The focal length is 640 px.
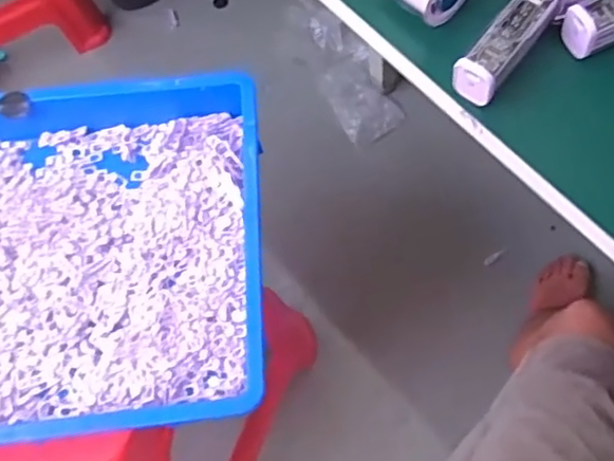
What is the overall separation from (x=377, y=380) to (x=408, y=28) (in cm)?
68.4

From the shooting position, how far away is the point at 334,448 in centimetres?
103.3

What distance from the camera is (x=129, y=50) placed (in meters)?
1.410

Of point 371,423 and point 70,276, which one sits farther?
point 371,423

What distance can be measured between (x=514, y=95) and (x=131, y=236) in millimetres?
443

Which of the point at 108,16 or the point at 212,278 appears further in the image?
the point at 108,16

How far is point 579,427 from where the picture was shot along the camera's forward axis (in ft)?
1.764

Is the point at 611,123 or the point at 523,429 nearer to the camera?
the point at 611,123

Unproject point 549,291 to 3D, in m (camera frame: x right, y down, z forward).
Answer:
(0.378, 0.094, 0.970)

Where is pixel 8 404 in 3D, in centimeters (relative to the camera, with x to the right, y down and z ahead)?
(-28.1, 16.3, 66.5)

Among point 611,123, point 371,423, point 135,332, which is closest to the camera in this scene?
point 611,123

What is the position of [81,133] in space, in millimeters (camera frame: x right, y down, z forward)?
(-260, -116, 777)

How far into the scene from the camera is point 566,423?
54.4 centimetres

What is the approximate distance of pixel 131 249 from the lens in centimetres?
71.5

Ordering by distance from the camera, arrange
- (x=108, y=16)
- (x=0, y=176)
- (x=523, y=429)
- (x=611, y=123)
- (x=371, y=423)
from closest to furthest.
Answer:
1. (x=611, y=123)
2. (x=523, y=429)
3. (x=0, y=176)
4. (x=371, y=423)
5. (x=108, y=16)

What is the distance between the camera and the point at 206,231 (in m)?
0.705

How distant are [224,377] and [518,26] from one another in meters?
0.429

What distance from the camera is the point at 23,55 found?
1398mm

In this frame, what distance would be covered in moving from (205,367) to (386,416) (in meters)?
0.461

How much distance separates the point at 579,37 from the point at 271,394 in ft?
2.651

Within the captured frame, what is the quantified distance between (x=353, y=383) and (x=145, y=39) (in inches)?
34.07

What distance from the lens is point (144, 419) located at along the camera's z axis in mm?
616

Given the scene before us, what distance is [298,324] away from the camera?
112.2cm
